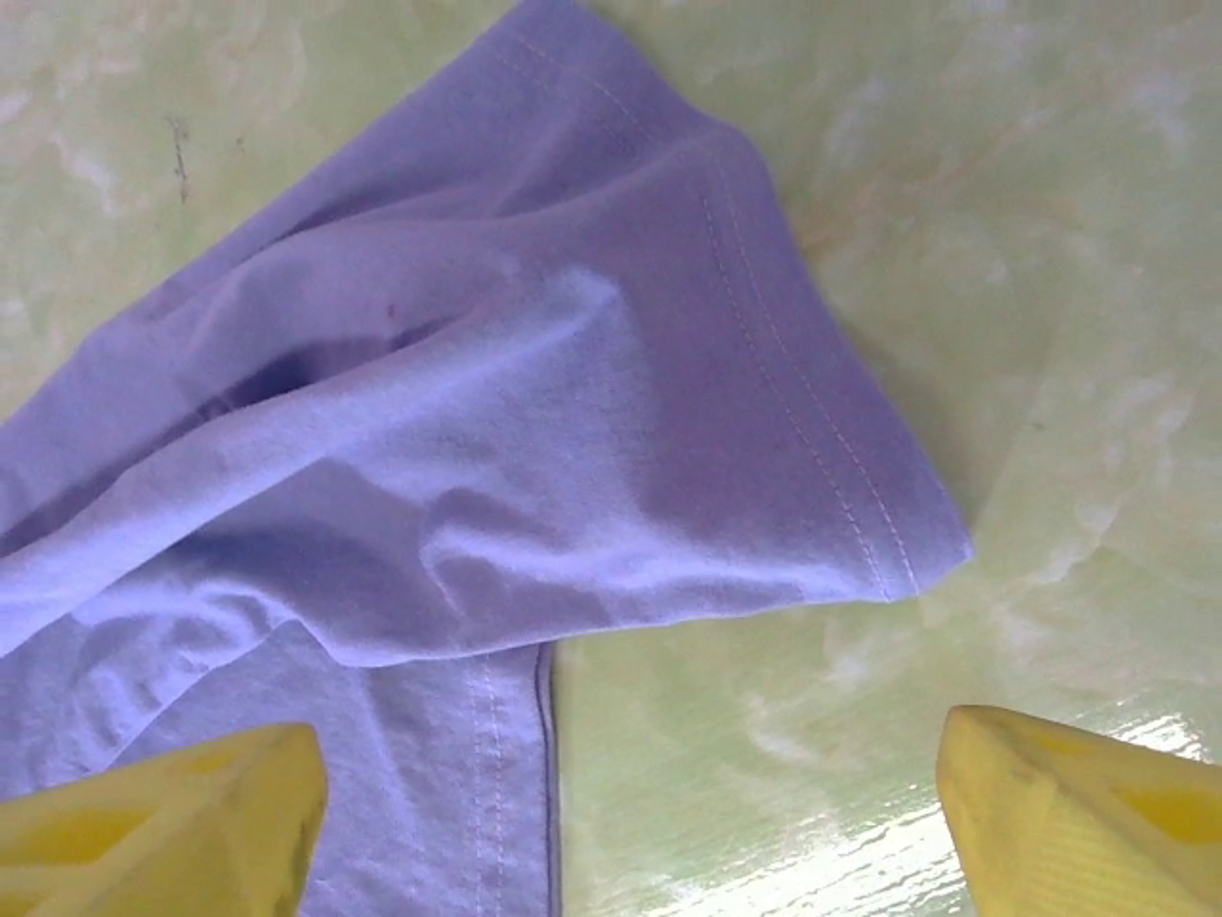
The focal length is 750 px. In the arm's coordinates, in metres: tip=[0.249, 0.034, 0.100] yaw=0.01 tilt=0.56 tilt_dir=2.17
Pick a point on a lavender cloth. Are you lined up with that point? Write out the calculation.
Lavender cloth: at (516, 386)
Going straight down, the gripper lands at: (748, 620)
Gap right in the image ~ -0.049 m
Gap up in the image ~ 0.055 m
Image right, in the arm's axes = (cos(yaw), sin(yaw)) = (cos(0.01), sin(0.01)) = (1.000, 0.010)
Image up, in the arm's axes = (-sin(yaw), cos(yaw)) = (-0.010, 1.000)
Move = gap right * image right + gap up * image up = -0.049 * (1.000, 0.010) + 0.055 * (-0.010, 1.000) = (-0.050, 0.055) m
Target = tip + move = (0.249, 0.034) + (-0.050, 0.055) = (0.199, 0.089) m
Distance to move = sqrt((-0.050)**2 + 0.055**2) = 0.074 m
Lined up (within 0.02 m)? 0.074 >= 0.02, so no
